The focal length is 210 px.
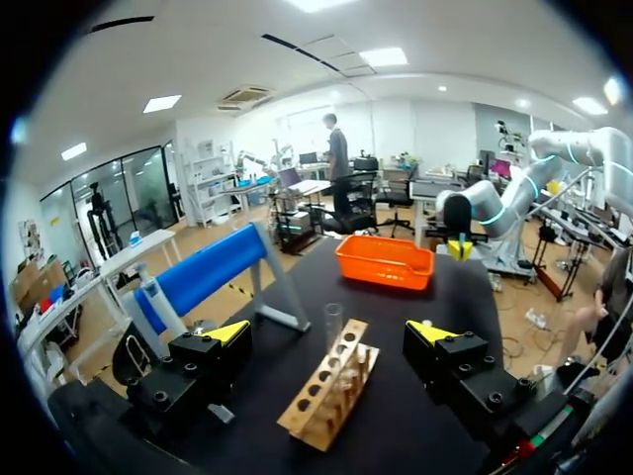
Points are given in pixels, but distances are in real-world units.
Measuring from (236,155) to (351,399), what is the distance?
17.707 feet

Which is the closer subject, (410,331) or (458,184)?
(410,331)

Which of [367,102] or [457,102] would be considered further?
[367,102]

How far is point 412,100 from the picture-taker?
12.265ft

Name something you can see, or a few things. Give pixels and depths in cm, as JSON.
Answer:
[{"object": "wooden rack", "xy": [331, 391], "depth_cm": 27.5}, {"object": "test tube", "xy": [333, 328], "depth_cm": 25.5}]

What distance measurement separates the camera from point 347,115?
4.598 m

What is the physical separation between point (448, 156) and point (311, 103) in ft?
11.713

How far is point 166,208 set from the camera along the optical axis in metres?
4.314

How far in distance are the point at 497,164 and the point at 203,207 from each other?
6.645m

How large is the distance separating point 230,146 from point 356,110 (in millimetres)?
3210

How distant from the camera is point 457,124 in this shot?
11.588 feet

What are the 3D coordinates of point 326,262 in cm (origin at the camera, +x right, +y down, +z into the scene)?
(0.0, 5.3, 75.8)

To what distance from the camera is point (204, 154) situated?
3759 mm

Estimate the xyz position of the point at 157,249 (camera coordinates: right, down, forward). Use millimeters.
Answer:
(-3312, 37, 3133)

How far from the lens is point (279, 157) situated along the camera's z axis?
119.19 inches

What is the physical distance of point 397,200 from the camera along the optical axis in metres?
2.382

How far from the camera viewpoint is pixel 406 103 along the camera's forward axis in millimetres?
3853
